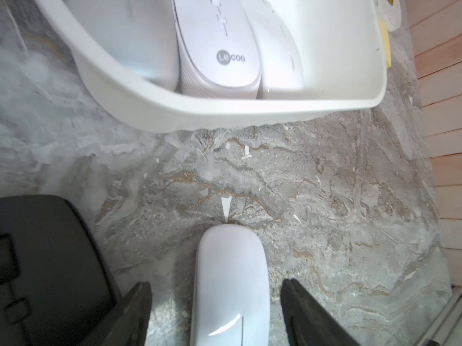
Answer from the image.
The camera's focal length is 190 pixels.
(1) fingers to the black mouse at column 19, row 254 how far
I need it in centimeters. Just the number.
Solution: 8.3
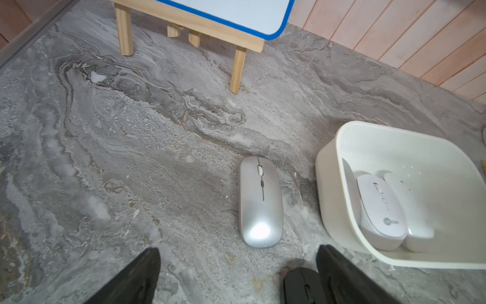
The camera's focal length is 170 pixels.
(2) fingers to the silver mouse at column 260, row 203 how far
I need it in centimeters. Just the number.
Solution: 11.3
